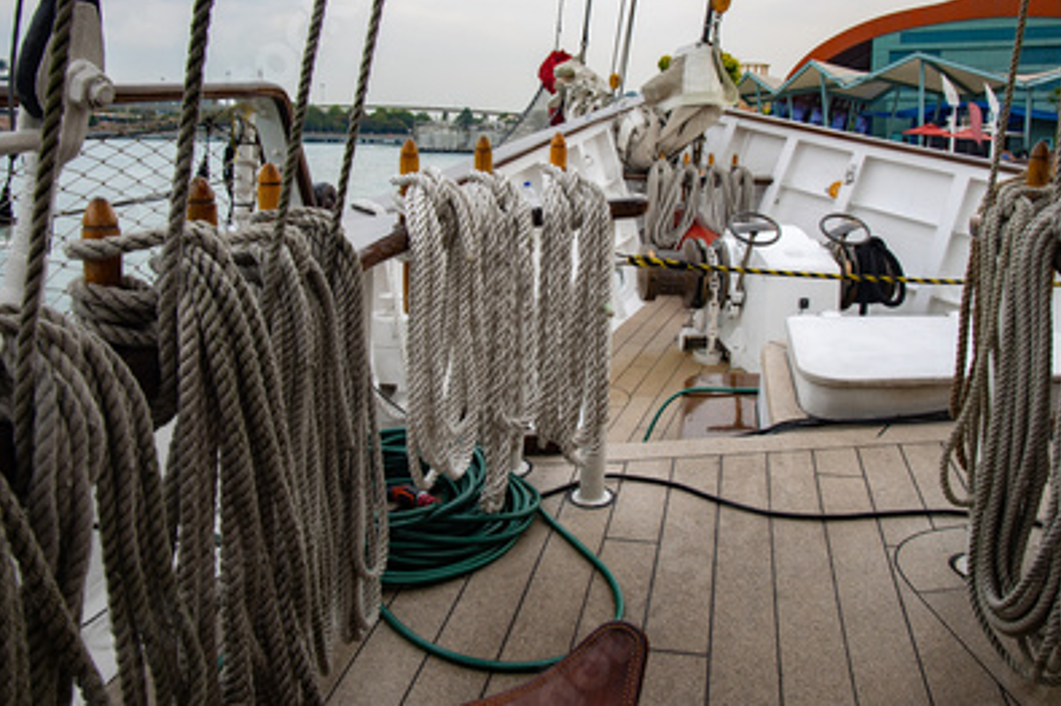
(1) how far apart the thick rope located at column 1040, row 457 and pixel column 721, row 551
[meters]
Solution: 0.96 m
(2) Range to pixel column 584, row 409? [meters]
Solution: 2.88 m
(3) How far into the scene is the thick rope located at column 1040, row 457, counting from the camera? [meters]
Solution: 2.10 m
